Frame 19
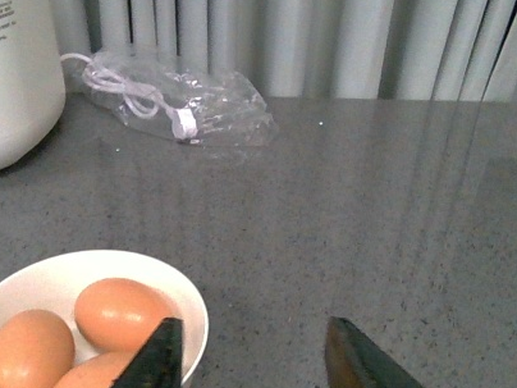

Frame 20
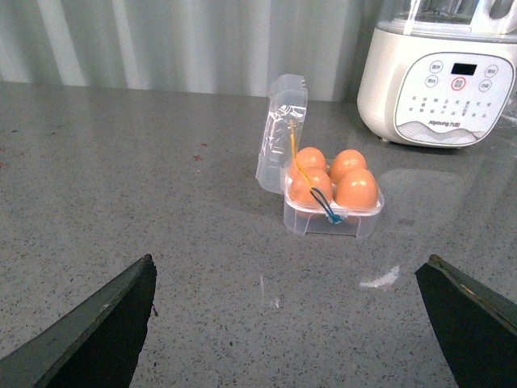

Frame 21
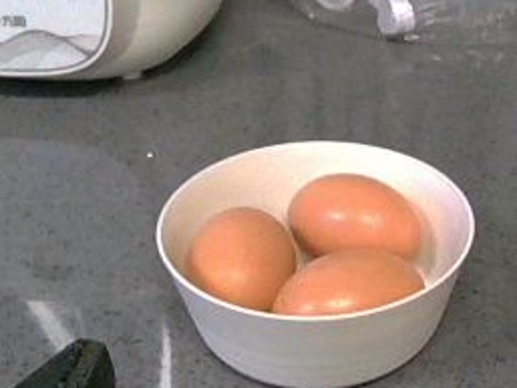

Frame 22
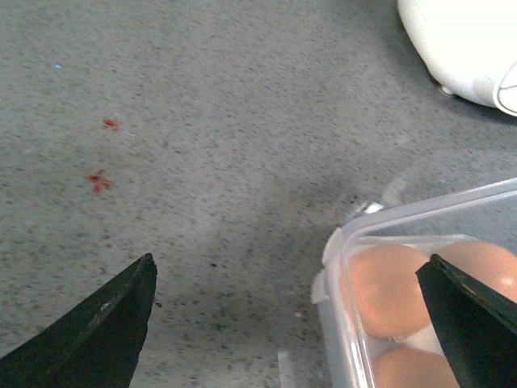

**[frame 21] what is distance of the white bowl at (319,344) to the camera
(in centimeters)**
26.1 cm

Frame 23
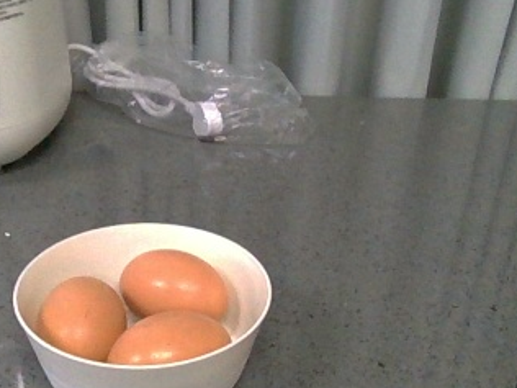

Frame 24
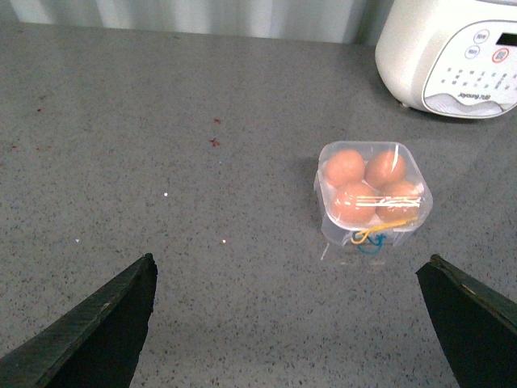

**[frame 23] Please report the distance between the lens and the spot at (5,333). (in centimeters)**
32.7 cm

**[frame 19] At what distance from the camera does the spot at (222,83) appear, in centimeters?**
53.1 cm

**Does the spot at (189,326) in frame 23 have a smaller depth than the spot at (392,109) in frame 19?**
yes

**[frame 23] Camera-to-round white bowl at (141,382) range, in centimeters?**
25.0 cm

